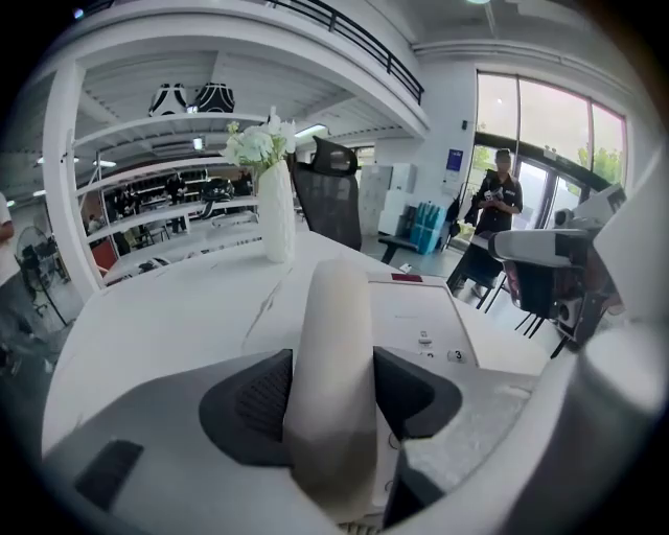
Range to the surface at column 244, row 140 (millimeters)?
About 187 mm.

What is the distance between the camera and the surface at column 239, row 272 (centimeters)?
About 29.4 cm.

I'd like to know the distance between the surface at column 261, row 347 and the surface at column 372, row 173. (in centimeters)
About 422.0 cm.

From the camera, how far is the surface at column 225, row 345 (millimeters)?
About 157 mm.

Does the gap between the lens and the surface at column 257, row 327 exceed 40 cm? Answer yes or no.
No.

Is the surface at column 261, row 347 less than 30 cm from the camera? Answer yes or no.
Yes.

